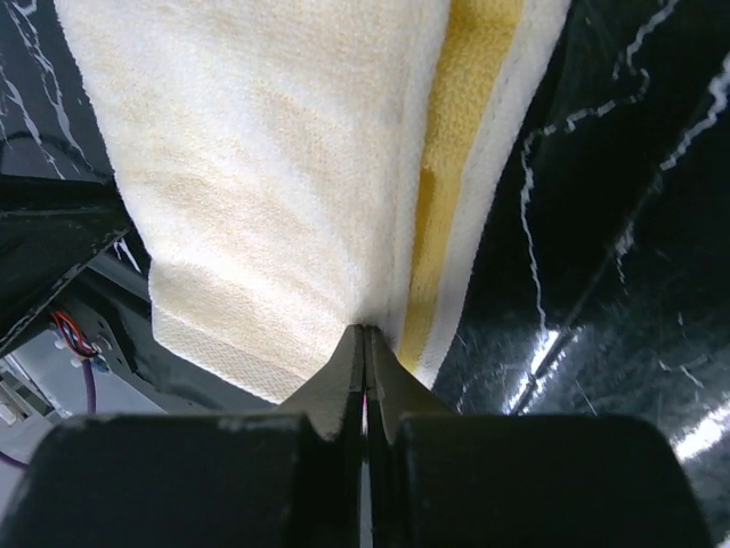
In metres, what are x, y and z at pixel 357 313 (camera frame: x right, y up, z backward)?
(-0.004, -0.011, -0.140)

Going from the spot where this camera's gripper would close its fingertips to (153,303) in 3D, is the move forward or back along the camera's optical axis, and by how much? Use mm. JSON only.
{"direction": "forward", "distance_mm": 38}

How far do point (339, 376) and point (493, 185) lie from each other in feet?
0.177

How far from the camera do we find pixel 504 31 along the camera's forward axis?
0.079 meters

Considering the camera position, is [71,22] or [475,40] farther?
[71,22]

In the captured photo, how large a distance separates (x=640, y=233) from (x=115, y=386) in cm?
43.4

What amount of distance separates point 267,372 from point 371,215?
0.094 m

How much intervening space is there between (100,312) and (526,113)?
286mm

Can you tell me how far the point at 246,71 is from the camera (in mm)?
109

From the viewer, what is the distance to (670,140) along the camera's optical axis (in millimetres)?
77

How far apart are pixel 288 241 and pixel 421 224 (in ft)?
0.156

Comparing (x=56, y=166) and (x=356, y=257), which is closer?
(x=356, y=257)

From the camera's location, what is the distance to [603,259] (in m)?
0.095

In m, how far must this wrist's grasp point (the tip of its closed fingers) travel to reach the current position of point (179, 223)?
0.078

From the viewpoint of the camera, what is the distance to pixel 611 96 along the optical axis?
7.8 centimetres

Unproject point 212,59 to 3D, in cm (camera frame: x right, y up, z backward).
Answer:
(-4.0, 5.6, -11.3)

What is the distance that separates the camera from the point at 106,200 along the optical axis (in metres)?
0.192

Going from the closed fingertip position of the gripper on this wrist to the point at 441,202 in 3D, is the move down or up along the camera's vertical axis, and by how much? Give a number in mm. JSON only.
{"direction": "up", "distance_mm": 37}

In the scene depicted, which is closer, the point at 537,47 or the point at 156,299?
the point at 537,47

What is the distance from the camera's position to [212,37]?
0.109 metres

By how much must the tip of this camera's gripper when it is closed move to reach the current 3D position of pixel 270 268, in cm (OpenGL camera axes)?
(-3.1, 2.3, -0.2)

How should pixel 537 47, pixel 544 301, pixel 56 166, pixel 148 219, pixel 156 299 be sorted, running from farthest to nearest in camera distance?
pixel 56 166 > pixel 156 299 > pixel 148 219 > pixel 544 301 > pixel 537 47

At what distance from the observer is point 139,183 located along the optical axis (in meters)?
0.156

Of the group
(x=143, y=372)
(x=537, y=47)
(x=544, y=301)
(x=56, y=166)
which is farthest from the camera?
(x=143, y=372)

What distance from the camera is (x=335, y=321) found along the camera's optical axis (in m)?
0.149

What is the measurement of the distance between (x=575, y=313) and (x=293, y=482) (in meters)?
0.092

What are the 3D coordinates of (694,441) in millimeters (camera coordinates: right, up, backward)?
(80, -40, -109)
